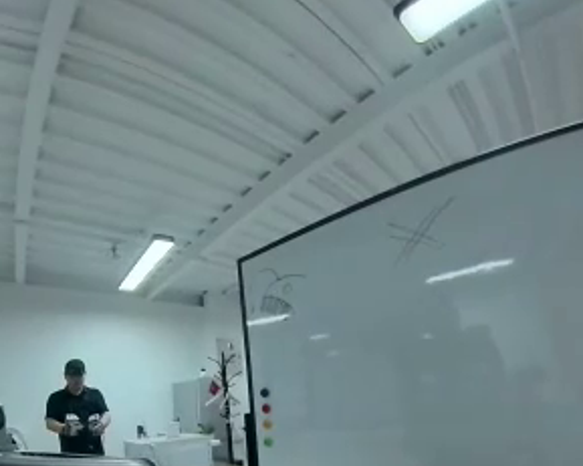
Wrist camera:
Range to the point at (190, 174)?
approximately 7.9 feet
Which is the far one, the point at (392, 122) or the point at (473, 408)?
the point at (392, 122)
Measure how far the point at (77, 239) and the point at (51, 364) are from each other.
approximately 4.9 feet
Determine the distance from the point at (473, 408) to the point at (134, 279).
approximately 9.9 feet
The point at (190, 174) and the point at (269, 148): distance?
approximately 2.1 feet
Camera distance of the point at (51, 364)?
approximately 8.2 feet
